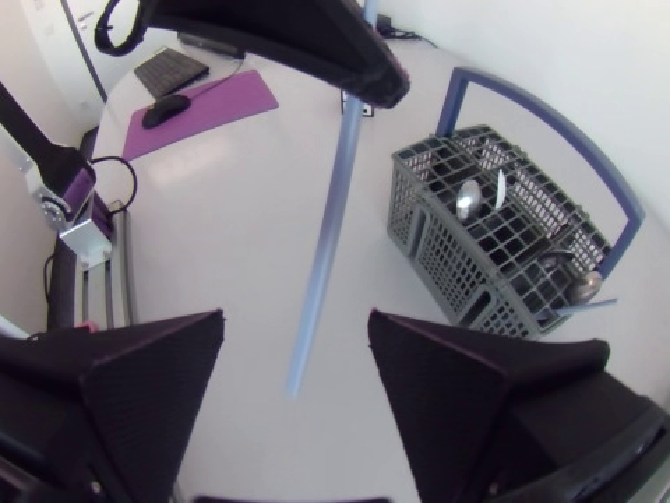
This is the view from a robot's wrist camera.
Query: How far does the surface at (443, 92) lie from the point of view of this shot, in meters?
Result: Around 0.61 meters.
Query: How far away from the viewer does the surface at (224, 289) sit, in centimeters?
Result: Around 36 centimeters.
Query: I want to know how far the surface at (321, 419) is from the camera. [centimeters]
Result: Around 27 centimeters.
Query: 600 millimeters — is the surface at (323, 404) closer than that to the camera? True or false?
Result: True.
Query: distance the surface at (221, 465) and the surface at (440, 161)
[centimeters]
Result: Around 36 centimeters.
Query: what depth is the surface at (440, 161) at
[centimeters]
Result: Around 29 centimeters.
